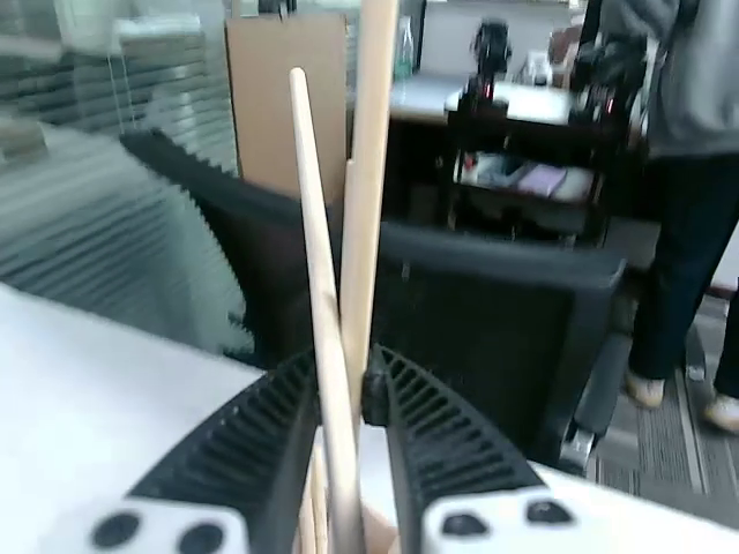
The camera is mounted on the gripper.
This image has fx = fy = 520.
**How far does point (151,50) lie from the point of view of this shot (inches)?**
The range from the camera to point (151,50) is 32.8 inches.

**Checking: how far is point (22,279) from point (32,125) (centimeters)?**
The segment joining point (22,279) and point (32,125) has a length of 20.9 centimeters.

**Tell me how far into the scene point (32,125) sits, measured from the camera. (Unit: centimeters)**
Measured from the camera, point (32,125) is 69.7 centimeters away.

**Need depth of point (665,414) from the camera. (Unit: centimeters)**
From the viewpoint of this photo, point (665,414) is 144.4 centimeters away.

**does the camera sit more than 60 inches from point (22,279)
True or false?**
false

